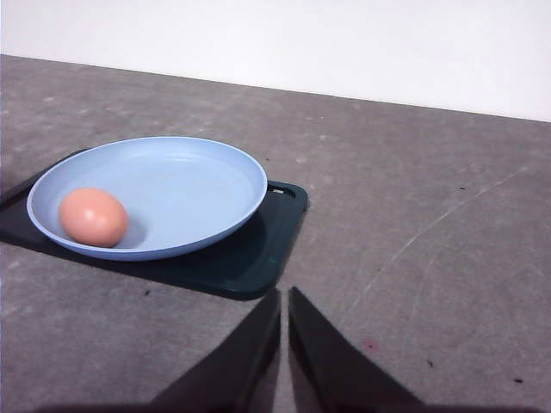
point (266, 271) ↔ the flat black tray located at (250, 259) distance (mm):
21
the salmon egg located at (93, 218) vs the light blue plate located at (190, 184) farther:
light blue plate
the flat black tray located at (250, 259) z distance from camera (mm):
309
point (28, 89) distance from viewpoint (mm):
629
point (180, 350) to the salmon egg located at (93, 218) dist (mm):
120
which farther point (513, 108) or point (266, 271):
point (513, 108)
